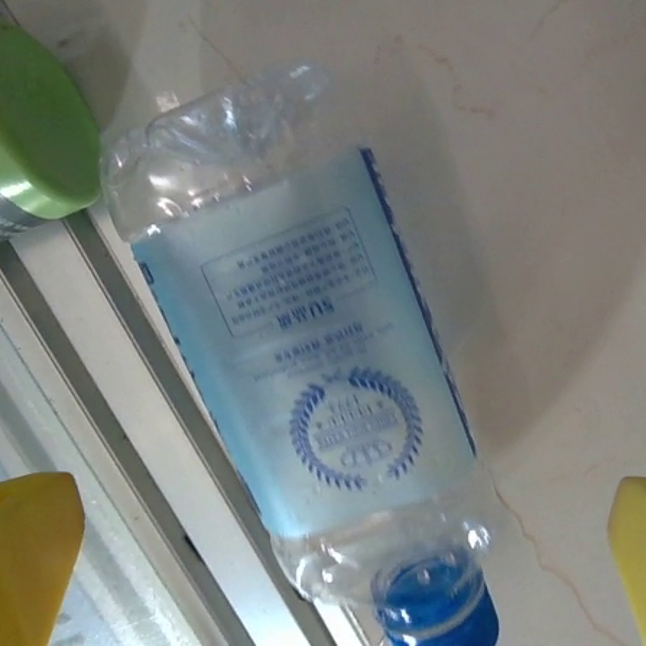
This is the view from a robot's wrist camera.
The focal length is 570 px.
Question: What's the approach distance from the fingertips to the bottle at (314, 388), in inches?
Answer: Roughly 1.2 in

